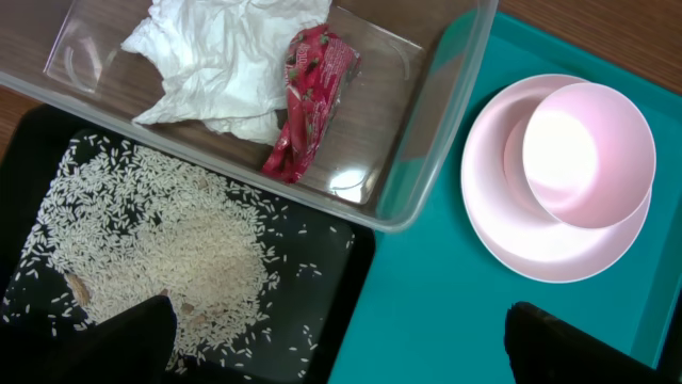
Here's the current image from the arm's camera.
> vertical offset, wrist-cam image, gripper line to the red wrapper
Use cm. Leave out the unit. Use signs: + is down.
-4.6
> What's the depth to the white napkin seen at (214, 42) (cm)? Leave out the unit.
26.0
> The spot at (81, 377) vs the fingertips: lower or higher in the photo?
lower
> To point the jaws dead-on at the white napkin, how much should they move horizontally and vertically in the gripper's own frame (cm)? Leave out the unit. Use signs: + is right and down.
(-9.6, -6.0)
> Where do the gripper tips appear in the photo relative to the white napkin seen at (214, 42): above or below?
below
